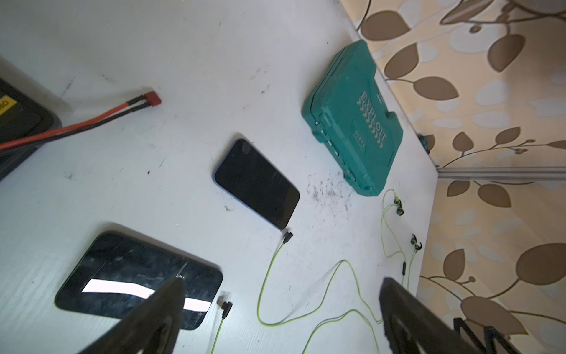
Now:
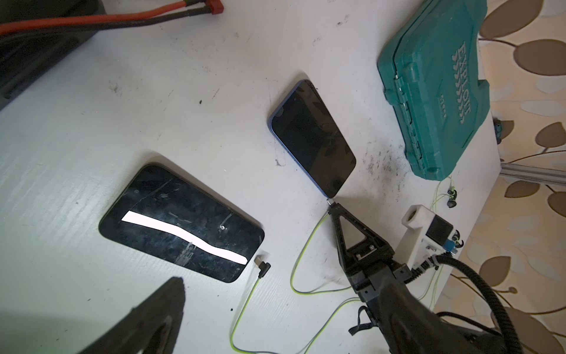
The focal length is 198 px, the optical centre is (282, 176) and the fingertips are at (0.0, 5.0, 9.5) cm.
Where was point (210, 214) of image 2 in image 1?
[166, 267]
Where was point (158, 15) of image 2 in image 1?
[104, 118]
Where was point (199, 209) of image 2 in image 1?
[154, 265]
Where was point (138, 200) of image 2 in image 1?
[96, 268]
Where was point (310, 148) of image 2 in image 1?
[254, 190]
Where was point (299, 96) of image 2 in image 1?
[236, 152]
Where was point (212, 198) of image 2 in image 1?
[166, 252]
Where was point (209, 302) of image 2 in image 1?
out of view
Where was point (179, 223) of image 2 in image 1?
[136, 281]
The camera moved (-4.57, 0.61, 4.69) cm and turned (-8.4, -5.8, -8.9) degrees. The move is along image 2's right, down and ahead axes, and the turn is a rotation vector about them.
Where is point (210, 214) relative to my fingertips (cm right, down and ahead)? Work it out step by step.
In image 1: (166, 267)
Lens distortion: small
Without the rotation = (166, 267) rotated by (8.4, 5.8, 8.9) degrees = (187, 215)
Disparity in x = 187 - 210 = -23 px
Pixels from centre = 187 - 282 = -95 px
Depth = (focal length * move right - pixels from centre * move ahead) / disparity = (198 * (-4.57) - (-95) * 4.69) / (-23) = (-904.86 - (-445.55)) / (-23) = -459.31 / (-23) = 20.0 cm
Right of the camera ≈ -7.2 cm
Down from the camera ≈ 3.7 cm
From the fingertips = (right, down, depth) - fingertips = (-7.2, 3.7, 20.0) - (0.0, 5.0, 9.5) = (-7.2, -1.3, 10.5) cm
Between the fingers? no
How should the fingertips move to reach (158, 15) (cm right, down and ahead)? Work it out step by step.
In image 1: (104, 118)
Lens distortion: small, but non-square pixels can throw off triangulation
Depth ≈ 14.0 cm
Right of the camera ≈ -8.8 cm
Down from the camera ≈ -10.7 cm
From the fingertips = (right, down, depth) - fingertips = (-8.8, -10.7, 14.0) - (0.0, 5.0, 9.5) = (-8.8, -15.7, 4.5) cm
Between the fingers? no
